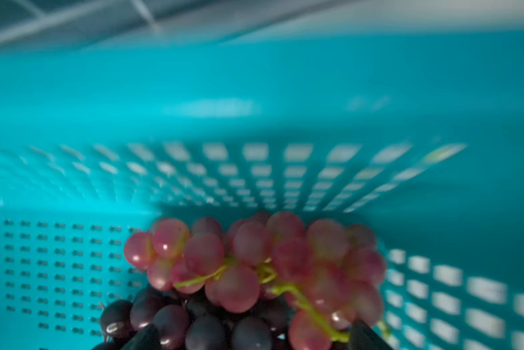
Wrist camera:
Does the robot need to move its hand up or down, as its camera sees things, to point at the teal basket at [49, 135]? -> up
How far must the arm move sideways so the gripper is aligned with the teal basket at [49, 135]? I need it in inches. Just the number. Use signs: + is left. -> +2.1
